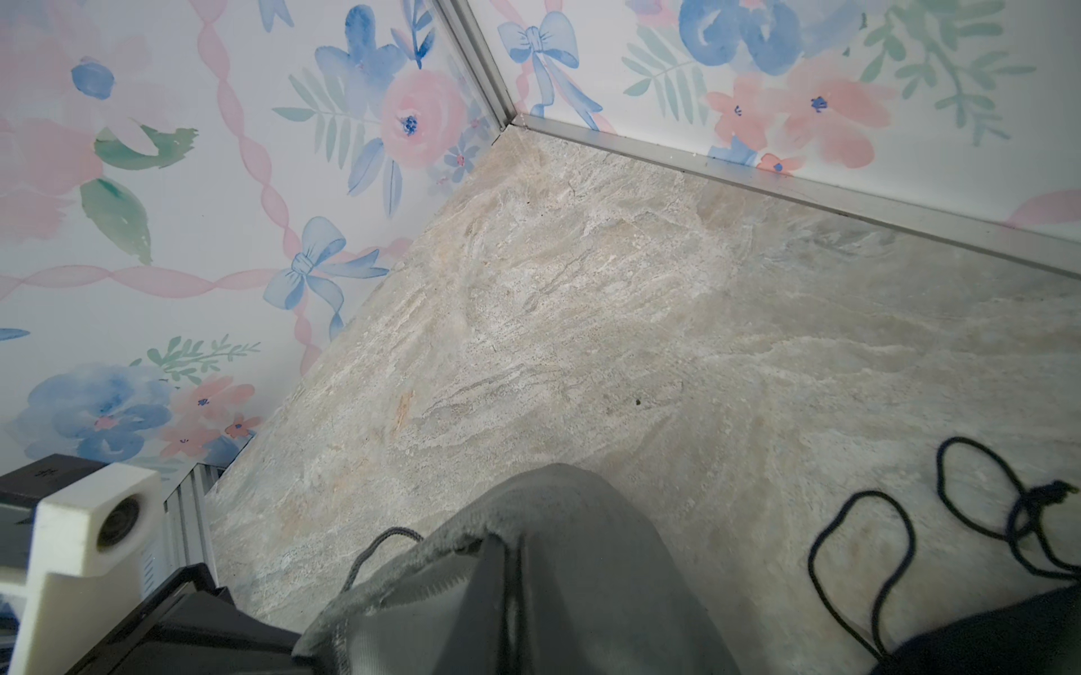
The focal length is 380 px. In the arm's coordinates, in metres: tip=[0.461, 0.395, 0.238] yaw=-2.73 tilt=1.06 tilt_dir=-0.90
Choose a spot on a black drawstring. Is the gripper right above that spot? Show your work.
Black drawstring: pixel (392, 530)
Going straight down, the gripper lands at: (648, 573)
Offset right in the image ≈ -0.236 m
Offset up in the image ≈ 0.034 m
Image right, in the arm's axes = (cos(yaw), sin(yaw)) = (cos(-2.73), sin(-2.73)) = (-0.916, -0.400)
Image up, in the arm's axes = (-sin(yaw), cos(yaw)) = (0.400, -0.916)
Move = offset right × image right + offset up × image up = -0.236 × (-0.916, -0.400) + 0.034 × (0.400, -0.916) = (0.230, 0.063) m
Goal = tip + move = (0.461, 0.395) + (0.230, 0.063) = (0.691, 0.458) m
Length of the move = √(0.230² + 0.063²) = 0.238 m
Lined up (within 0.02 m)? 0.238 ≥ 0.02, so no
